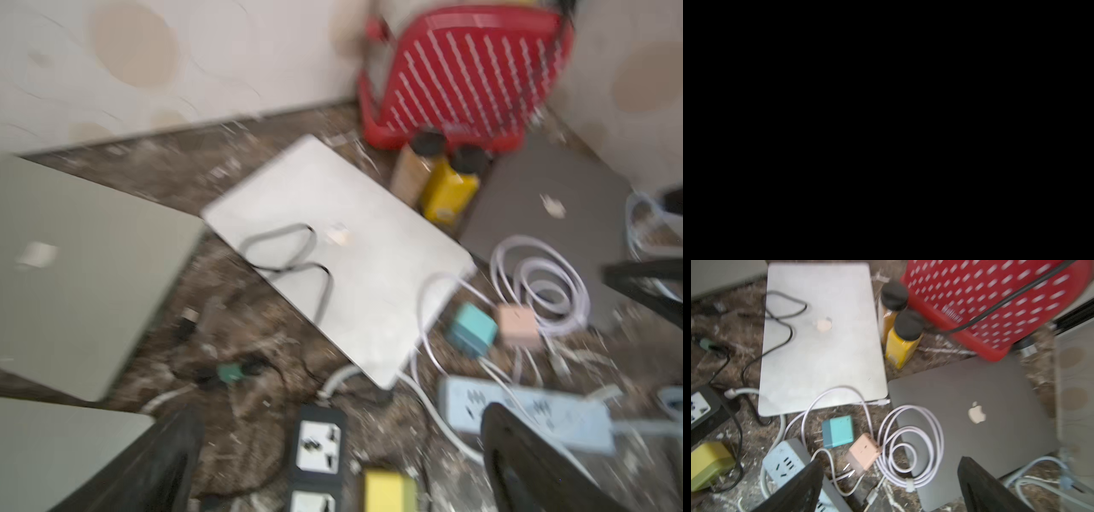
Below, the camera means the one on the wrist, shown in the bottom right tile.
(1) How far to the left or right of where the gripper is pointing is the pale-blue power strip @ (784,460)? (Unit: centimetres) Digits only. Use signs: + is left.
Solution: +15
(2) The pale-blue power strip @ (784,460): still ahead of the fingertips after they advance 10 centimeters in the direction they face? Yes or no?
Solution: no
